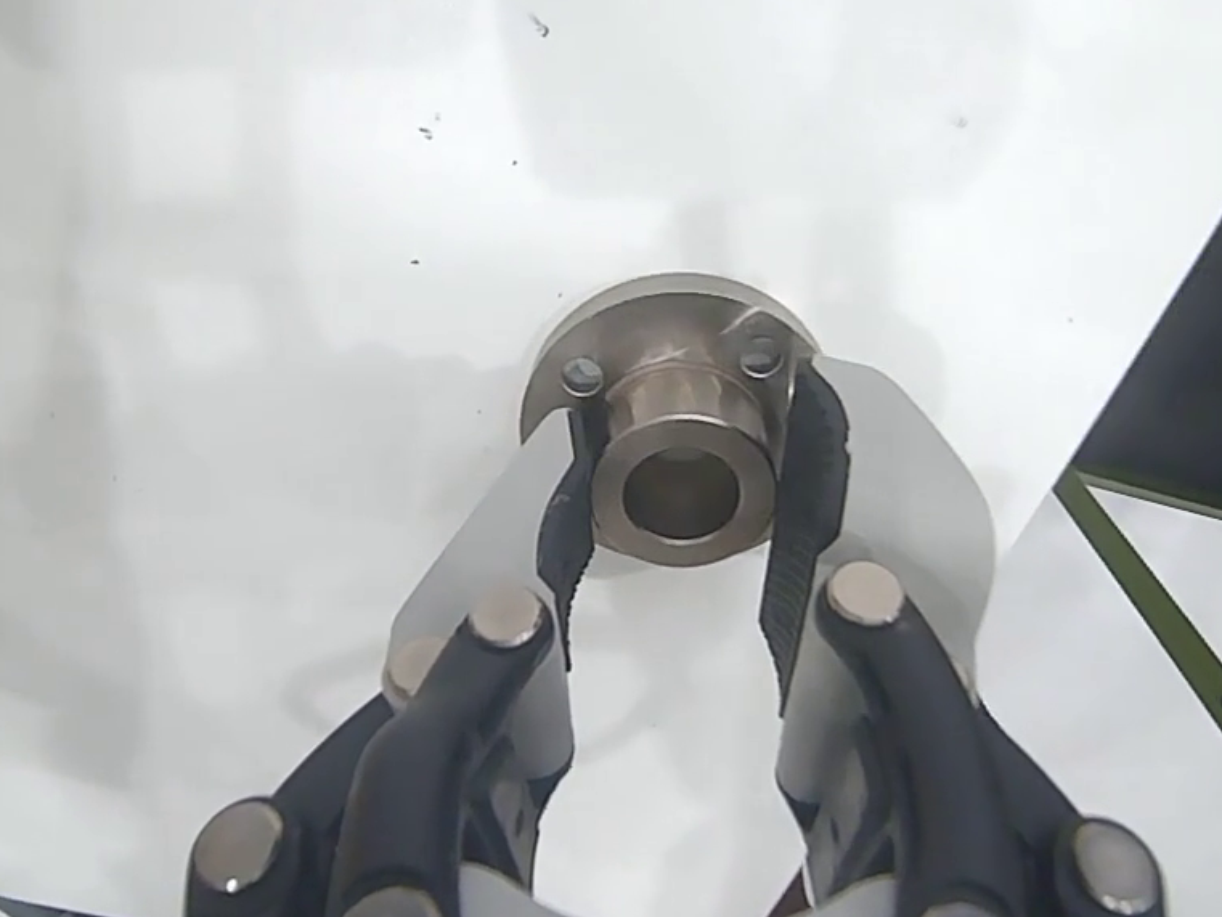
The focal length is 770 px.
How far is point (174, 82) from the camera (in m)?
0.10
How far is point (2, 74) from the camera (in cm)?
10.3
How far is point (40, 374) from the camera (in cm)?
13.1
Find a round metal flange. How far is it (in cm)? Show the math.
Location: (684, 366)
Opposite edges: (625, 553), (692, 275)
Apparent span = √((692 - 625)² + (553 - 275)²) = 286 px
Actual span ≈ 4.5 cm
Depth = focal length · actual span / apparent span = 770 · 4.5 / 286 = 12.1 cm
